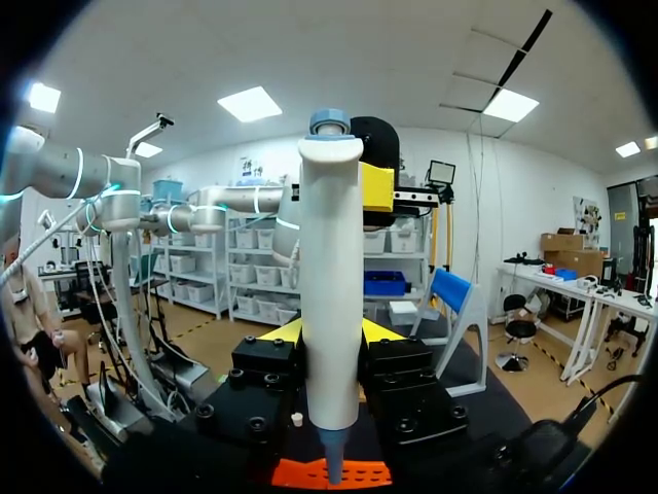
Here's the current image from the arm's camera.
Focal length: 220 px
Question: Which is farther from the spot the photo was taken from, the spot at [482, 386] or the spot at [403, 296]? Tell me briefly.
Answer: The spot at [403, 296], it's more distant.

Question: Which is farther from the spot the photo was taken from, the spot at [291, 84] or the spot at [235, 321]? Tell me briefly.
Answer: The spot at [235, 321], it's more distant.

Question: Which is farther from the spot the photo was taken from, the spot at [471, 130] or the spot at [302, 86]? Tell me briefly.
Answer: The spot at [471, 130], it's more distant.

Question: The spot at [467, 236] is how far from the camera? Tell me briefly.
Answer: About 2.44 meters from the camera.

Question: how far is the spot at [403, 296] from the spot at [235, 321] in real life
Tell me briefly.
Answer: Looks like 2.09 meters.

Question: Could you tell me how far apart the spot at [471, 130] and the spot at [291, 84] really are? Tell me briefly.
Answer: That's roughly 2.43 meters.

